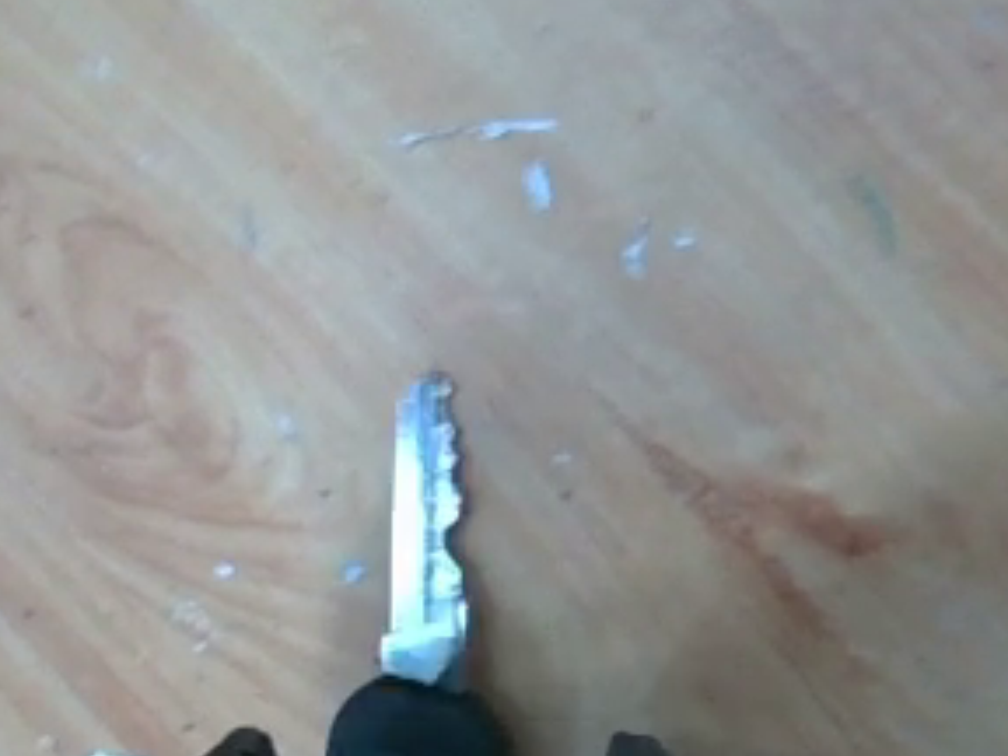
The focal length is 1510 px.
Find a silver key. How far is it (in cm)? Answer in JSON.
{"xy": [425, 642], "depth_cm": 15.5}
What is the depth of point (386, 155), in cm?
14.1
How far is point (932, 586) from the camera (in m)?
0.13
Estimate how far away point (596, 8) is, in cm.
12.9
